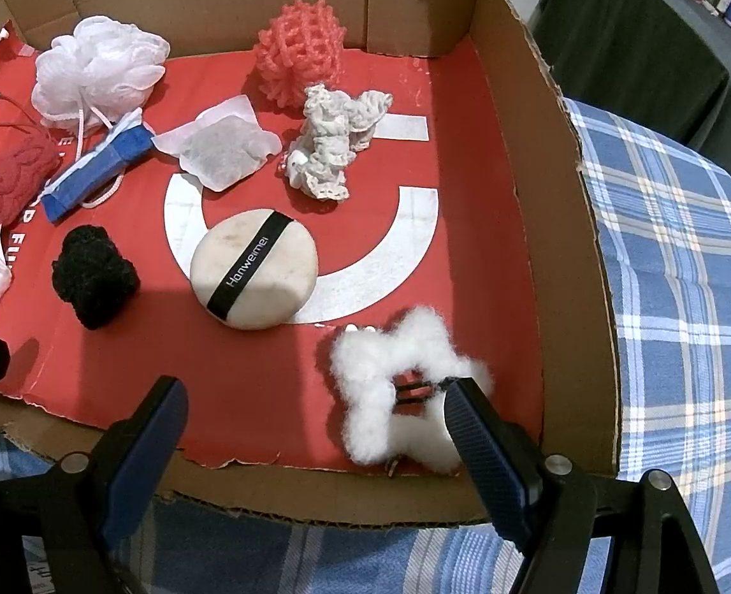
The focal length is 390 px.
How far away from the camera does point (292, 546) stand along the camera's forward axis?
0.127 metres

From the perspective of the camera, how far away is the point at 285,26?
16.1cm

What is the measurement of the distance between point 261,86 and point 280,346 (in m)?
0.149

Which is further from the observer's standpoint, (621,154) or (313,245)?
(621,154)

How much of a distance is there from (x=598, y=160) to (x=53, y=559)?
0.999ft

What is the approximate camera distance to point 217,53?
23.1 cm

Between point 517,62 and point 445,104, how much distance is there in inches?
2.83

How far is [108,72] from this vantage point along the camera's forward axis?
0.156 meters

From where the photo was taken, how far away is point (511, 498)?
0.072 meters

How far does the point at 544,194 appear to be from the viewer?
13.2 centimetres

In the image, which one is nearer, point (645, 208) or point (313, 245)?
point (313, 245)

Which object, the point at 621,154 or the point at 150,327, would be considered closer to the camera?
the point at 150,327

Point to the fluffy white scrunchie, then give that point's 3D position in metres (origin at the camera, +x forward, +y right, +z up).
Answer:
(398, 382), at (0.147, 0.013, -0.032)

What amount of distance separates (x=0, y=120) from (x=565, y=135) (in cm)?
34.2

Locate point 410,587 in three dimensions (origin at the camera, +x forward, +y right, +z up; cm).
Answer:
(12.4, 2.2, -11.4)

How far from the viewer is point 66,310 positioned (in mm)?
151

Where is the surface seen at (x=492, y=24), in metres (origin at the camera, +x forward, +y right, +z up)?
(0.170, 0.075, 0.146)

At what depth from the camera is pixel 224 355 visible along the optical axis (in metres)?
0.153
